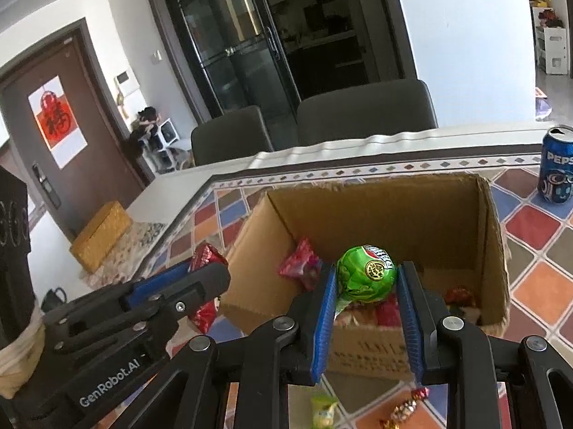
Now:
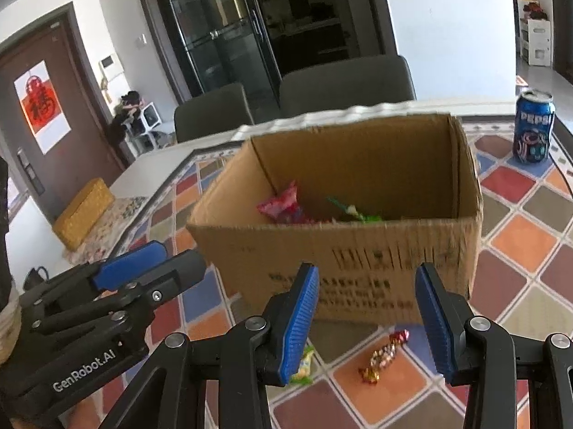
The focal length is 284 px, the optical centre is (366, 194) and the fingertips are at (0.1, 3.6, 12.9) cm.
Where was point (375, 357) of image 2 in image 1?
[396, 412]
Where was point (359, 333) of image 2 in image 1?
[381, 387]
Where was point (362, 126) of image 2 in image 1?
[386, 186]
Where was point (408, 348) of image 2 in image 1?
[428, 402]
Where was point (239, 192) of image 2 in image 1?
[259, 250]
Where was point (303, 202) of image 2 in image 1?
[323, 255]
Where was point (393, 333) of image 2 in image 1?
[414, 389]
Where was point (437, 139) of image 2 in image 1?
[463, 199]
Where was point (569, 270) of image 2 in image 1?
out of view
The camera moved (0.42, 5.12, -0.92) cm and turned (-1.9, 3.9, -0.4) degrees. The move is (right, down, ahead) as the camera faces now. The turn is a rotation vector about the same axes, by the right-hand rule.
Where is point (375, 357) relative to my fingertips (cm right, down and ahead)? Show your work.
Match in image 1: (396, 412)
Lens distortion: too large to triangulate
Depth by eye ~ 22.2 cm
Right of the camera ~ 0.8 cm
Down from the camera ~ 14.5 cm
From the fingertips = (right, down, depth) - fingertips = (0.8, 14.5, 22.2) - (0.1, 3.6, 12.9) = (0.7, 10.9, 9.3) cm
Would the fingertips close on that exact spot? no
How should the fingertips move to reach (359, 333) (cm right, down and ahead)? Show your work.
Match in image 1: (381, 387)
Lens distortion: too large to triangulate
Depth by eye ~ 26.2 cm
Right of the camera ~ -0.8 cm
Down from the camera ~ 14.2 cm
From the fingertips = (right, down, depth) - fingertips = (-0.8, 14.2, 26.2) - (0.1, 3.6, 12.9) = (-0.9, 10.6, 13.3) cm
Would the fingertips close on that exact spot? no
